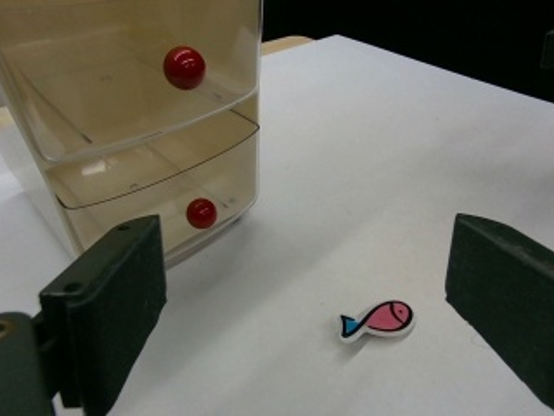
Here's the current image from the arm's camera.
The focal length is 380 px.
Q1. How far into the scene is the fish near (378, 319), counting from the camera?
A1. ~21.7 cm

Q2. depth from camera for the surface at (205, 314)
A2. ~22.5 cm

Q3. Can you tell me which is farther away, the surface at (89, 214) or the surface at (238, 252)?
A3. the surface at (238, 252)

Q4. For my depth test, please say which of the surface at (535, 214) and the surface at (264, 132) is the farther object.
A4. the surface at (264, 132)

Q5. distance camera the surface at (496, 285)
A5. ~7.6 cm

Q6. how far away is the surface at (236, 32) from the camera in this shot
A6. ~18.6 cm

